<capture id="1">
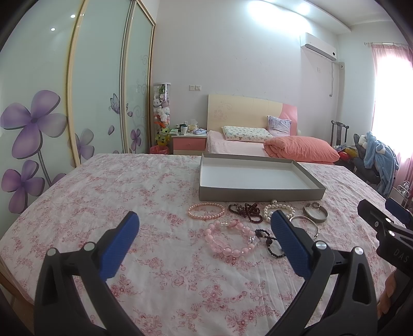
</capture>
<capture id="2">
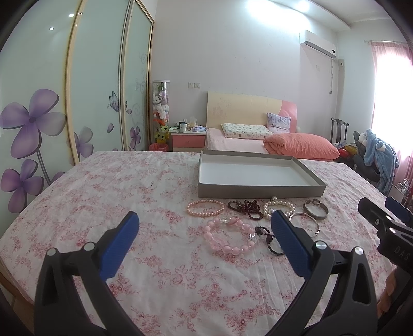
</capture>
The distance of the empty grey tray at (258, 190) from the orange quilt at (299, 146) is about 114.7 centimetres.
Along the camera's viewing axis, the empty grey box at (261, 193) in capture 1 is 31.8 centimetres out.
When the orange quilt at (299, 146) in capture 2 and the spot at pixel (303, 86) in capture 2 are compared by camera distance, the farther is the spot at pixel (303, 86) in capture 2.
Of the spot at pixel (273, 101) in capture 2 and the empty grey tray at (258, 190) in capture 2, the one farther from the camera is the spot at pixel (273, 101) in capture 2.
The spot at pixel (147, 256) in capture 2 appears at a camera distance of 18.9 centimetres.
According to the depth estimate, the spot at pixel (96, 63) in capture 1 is 80.0 centimetres from the camera.
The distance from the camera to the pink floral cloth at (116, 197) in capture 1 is 31.5 centimetres.
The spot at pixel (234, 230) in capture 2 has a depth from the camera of 24.7 centimetres.
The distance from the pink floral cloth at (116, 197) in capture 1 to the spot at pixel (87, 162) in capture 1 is 31.5 centimetres.
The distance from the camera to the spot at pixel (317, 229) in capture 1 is 24.0 centimetres.
